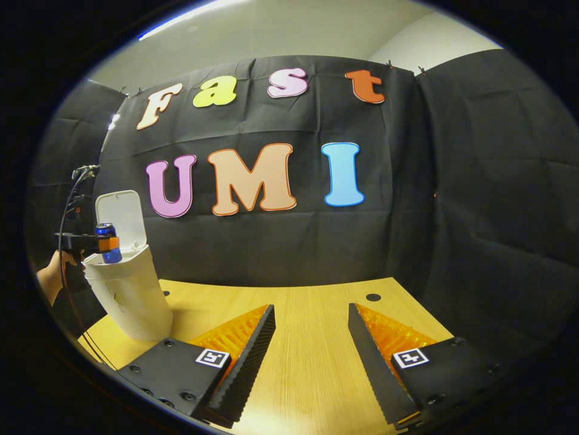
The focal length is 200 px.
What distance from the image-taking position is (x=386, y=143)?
761 millimetres

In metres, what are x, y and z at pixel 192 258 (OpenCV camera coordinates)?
(-0.443, 0.196, 0.800)

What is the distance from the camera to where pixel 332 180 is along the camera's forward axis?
76.9cm

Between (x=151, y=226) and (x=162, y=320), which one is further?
(x=151, y=226)

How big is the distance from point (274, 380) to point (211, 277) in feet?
2.03

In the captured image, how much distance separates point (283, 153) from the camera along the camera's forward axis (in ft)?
2.51

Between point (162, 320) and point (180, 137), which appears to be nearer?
point (162, 320)

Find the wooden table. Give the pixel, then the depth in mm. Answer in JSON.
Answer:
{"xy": [303, 368], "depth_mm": 321}

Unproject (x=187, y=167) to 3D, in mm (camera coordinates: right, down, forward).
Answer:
(-447, -258, 766)

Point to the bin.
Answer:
(125,290)

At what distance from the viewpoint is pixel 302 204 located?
0.78 meters

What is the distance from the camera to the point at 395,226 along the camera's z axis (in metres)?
0.78

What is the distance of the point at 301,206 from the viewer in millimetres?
777

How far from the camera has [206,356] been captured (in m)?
0.06

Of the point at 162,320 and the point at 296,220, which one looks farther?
the point at 296,220

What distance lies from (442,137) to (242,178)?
1.00 meters

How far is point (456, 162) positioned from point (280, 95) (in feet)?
2.92

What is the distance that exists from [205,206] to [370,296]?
770 millimetres

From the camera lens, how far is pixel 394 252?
0.79 metres
